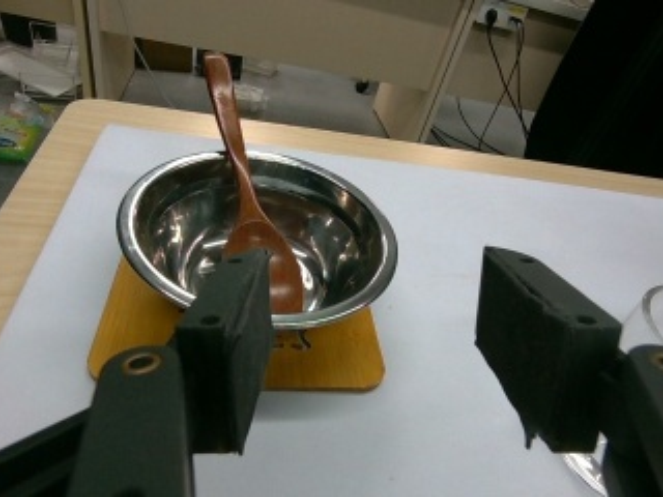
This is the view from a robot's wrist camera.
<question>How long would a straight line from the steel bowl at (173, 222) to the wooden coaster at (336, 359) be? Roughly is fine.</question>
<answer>11cm</answer>
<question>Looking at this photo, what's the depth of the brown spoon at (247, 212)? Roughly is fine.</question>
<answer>25cm</answer>
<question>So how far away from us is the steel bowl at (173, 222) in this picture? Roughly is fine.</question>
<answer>24cm</answer>
